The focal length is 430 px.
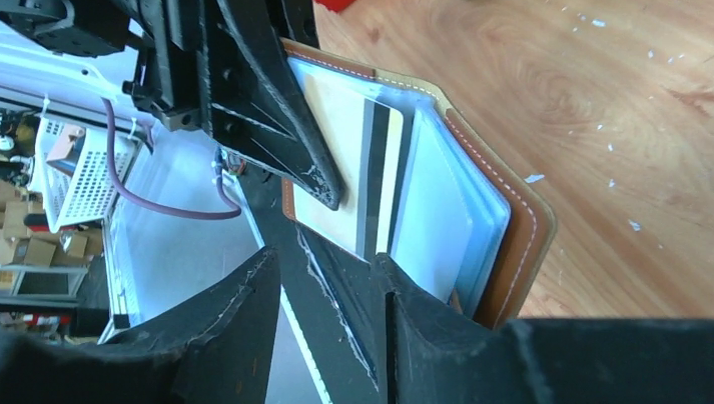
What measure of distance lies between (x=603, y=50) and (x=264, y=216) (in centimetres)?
35.3

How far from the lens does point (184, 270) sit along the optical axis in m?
0.61

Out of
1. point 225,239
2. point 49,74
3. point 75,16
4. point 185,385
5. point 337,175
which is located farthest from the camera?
point 49,74

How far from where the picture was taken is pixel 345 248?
0.705 feet

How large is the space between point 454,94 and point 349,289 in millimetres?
184

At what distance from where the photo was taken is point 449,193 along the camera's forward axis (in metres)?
0.14

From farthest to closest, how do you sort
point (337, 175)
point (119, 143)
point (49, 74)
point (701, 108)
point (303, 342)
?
point (119, 143)
point (49, 74)
point (303, 342)
point (701, 108)
point (337, 175)

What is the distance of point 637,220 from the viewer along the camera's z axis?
23.6 centimetres

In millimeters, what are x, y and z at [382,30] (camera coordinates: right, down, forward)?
(23, -160, 402)

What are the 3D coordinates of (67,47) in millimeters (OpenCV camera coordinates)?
(-195, -104, 280)

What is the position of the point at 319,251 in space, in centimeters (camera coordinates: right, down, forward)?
(-3.6, 4.7, 41.2)

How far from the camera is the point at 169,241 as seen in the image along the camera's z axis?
2.191 ft

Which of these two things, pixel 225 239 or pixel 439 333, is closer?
pixel 439 333

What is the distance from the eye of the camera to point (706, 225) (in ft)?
0.70

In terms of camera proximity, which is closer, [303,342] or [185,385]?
[185,385]

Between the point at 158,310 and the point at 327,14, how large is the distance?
19.76 inches

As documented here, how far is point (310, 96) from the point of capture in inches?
7.42

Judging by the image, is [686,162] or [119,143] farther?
[119,143]

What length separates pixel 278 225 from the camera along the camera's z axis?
462 mm

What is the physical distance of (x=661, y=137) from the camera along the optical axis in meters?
0.23

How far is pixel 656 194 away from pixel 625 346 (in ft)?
0.79

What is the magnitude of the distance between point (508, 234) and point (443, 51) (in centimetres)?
26.1

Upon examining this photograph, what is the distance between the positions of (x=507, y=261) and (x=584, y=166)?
0.555 ft
